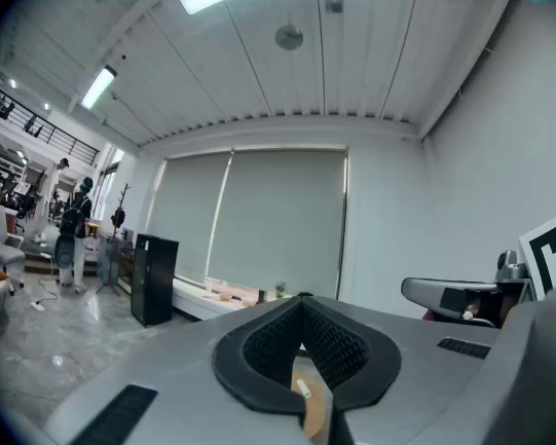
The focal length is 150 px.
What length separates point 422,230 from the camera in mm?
1219

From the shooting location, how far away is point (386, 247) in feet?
4.312

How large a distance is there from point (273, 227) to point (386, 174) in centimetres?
147.1

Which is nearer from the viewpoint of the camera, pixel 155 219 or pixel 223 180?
pixel 223 180

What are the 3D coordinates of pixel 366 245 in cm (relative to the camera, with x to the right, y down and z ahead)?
(87.6, 23.1, 137.8)

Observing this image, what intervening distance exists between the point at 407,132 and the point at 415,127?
0.175m

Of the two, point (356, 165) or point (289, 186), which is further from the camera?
point (289, 186)

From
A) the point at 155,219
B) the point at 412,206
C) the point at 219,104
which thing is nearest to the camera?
the point at 412,206

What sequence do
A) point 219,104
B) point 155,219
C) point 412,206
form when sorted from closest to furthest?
point 412,206 < point 219,104 < point 155,219

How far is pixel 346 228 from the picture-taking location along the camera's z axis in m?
1.585

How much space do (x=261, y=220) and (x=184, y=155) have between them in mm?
2045

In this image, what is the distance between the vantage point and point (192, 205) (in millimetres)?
2305

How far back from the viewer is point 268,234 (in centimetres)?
187.2

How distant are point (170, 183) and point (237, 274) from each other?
213.6 cm

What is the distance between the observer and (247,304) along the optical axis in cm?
174.7

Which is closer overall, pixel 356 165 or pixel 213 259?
pixel 356 165

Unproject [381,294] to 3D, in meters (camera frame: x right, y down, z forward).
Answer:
(1.007, 0.728, 1.242)

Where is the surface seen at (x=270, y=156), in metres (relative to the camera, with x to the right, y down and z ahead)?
(-0.114, -0.923, 2.076)

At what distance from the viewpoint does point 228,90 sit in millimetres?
1504

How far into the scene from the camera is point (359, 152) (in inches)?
62.07

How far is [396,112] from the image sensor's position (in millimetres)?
1285

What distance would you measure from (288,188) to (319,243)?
77.7cm

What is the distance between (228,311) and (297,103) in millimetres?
2595
